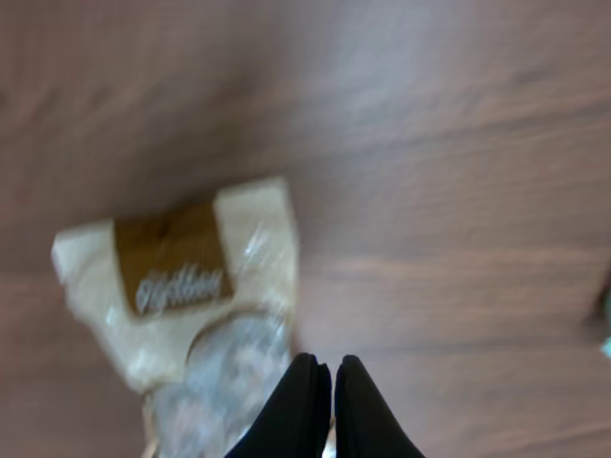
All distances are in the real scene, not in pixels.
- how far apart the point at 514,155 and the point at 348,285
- It's about 14.5 centimetres.
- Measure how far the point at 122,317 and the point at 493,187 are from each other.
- Best guess: 25.6 centimetres.
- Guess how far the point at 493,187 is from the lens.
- Roughly 27.7 centimetres from the viewpoint.
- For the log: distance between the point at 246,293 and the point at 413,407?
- Best guess: 17.6 centimetres.
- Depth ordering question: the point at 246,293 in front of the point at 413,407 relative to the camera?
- yes
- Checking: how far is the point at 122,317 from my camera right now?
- Somewhere near 25.9 centimetres.
